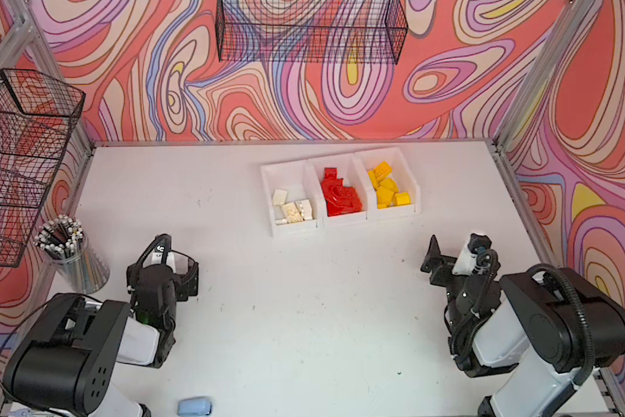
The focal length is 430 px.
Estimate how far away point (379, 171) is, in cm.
113.2
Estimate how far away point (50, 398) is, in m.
0.448
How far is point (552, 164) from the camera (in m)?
1.071
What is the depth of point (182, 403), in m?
0.791
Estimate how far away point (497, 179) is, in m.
1.186
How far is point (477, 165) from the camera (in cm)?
123.3
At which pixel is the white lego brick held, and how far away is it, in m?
(292, 213), 1.064 m
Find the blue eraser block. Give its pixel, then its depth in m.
(186, 407), 0.783 m
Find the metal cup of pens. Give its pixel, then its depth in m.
(62, 239), 0.854 m
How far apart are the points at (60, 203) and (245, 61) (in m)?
0.610
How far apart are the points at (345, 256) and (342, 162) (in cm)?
25.0
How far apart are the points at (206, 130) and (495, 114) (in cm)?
82.7
